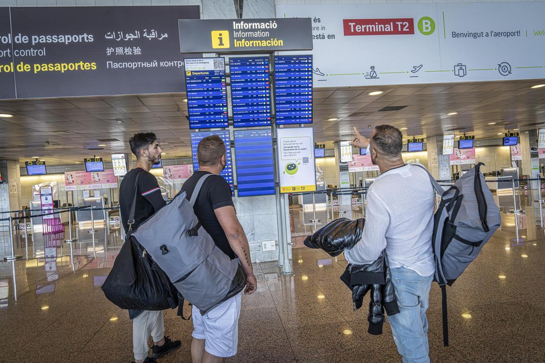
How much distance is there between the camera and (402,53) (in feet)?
20.2

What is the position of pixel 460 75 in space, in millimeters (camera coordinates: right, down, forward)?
(3422, -1933, 6312)

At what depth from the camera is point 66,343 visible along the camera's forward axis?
123 inches

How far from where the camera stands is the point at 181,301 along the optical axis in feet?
7.00

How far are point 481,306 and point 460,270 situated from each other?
211 centimetres

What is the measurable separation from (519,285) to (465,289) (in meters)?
0.63

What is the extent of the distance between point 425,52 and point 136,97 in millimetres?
5552

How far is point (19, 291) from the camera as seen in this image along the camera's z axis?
16.1 ft

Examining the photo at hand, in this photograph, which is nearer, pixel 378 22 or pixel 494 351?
pixel 494 351

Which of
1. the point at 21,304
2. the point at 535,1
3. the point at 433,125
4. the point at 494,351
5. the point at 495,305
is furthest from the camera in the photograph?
the point at 433,125

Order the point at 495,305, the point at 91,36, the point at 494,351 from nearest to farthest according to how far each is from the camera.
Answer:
the point at 494,351
the point at 495,305
the point at 91,36

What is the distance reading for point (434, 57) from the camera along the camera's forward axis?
622 centimetres

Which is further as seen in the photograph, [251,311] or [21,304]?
[21,304]

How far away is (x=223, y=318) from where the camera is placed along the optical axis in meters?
1.92

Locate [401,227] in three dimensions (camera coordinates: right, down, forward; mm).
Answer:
(630, 223, 1689)

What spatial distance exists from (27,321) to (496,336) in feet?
14.9

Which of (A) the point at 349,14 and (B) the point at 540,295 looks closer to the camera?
(B) the point at 540,295

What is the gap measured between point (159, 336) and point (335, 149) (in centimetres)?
1878

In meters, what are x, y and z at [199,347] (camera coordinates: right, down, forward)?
(-0.45, 1.03, 2.15)

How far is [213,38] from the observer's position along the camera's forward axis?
4238mm

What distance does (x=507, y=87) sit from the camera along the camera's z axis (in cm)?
825

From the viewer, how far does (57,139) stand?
12.2 metres

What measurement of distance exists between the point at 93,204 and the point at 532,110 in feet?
58.7
